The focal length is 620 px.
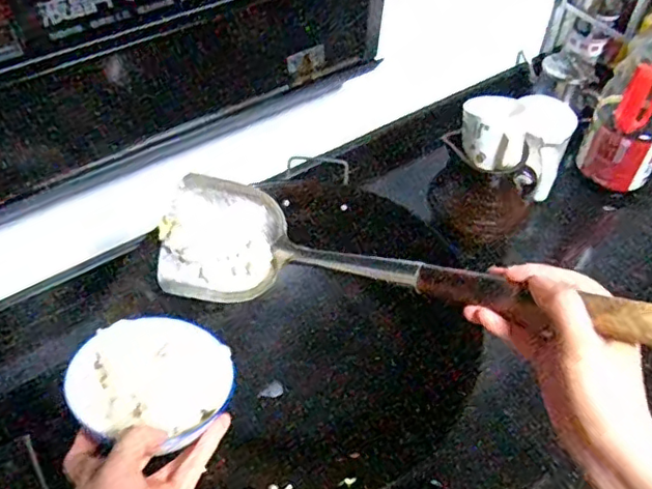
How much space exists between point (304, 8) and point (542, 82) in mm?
526

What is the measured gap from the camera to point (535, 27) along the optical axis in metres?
1.09

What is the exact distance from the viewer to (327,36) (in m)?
0.70

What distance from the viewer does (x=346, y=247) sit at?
0.74m

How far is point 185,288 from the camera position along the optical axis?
1.738 feet

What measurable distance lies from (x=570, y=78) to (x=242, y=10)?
56.7cm

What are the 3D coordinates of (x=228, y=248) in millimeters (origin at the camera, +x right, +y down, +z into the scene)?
(-83, 3, 532)

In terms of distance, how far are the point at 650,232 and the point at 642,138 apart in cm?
25.4

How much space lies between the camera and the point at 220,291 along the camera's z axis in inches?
20.88

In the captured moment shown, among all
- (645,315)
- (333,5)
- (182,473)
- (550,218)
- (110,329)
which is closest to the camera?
(645,315)

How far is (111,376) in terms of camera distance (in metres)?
0.48

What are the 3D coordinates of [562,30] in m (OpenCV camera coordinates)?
(0.412, -0.373, 1.055)

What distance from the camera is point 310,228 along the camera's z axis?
74.5cm

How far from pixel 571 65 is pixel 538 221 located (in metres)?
0.27

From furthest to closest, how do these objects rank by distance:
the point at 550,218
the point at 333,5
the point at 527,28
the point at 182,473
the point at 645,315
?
the point at 527,28, the point at 550,218, the point at 333,5, the point at 182,473, the point at 645,315

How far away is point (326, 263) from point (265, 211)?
76mm

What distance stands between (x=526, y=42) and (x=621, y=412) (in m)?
0.91

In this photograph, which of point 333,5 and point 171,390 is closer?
point 171,390

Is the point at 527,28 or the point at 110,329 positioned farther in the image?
the point at 527,28

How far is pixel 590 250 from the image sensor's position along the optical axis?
1.02 m

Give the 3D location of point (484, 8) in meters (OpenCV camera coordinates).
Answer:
(0.299, -0.446, 1.153)

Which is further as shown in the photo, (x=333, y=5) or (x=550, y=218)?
(x=550, y=218)

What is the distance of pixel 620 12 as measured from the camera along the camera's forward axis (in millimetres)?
962
